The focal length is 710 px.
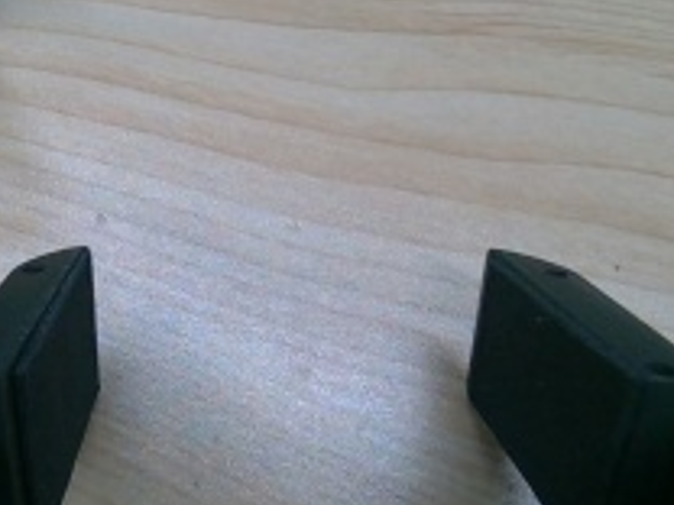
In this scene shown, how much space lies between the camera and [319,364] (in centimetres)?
10.7

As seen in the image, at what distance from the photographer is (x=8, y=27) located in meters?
0.14

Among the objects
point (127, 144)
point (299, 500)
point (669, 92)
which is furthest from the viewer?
point (669, 92)

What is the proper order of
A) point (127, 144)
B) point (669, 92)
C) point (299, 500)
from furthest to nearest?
point (669, 92) → point (127, 144) → point (299, 500)

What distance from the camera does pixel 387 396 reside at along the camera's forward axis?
4.18 inches

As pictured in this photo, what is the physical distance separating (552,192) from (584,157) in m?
0.01

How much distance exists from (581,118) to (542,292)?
6.8 centimetres

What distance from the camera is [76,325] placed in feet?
0.26

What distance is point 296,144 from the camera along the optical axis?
5.10 inches

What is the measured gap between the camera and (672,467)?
6.9 cm

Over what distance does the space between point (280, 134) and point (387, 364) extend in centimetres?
4.8

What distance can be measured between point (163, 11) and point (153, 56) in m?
0.01

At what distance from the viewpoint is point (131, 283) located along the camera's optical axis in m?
0.11

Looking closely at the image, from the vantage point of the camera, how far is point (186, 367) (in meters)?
0.10

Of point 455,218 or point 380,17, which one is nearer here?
point 455,218

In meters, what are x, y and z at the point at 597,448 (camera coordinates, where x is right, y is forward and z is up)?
(0.025, 0.071, -0.019)

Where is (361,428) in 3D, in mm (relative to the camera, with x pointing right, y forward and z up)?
(3, 103, -26)

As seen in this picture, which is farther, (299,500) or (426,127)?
(426,127)

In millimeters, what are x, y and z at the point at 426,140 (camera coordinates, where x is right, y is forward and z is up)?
(16, 133, 20)

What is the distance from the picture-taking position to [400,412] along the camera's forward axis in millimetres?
105

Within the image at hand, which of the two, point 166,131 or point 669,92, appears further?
point 669,92

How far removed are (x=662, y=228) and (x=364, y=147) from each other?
0.05 metres
